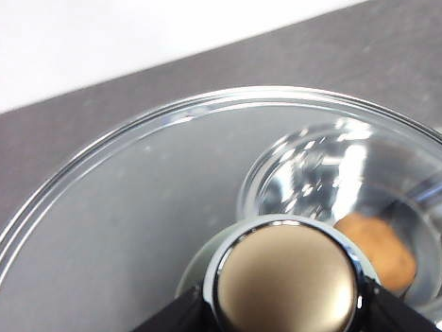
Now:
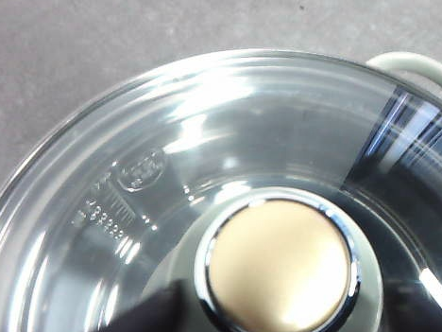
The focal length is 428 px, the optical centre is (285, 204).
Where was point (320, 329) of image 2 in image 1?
moved
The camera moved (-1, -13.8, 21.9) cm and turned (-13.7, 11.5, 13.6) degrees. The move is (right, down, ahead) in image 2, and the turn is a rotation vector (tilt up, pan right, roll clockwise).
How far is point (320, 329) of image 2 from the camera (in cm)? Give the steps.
Match in image 1: it moved, so can't triangulate
Depth ≈ 11.4 cm
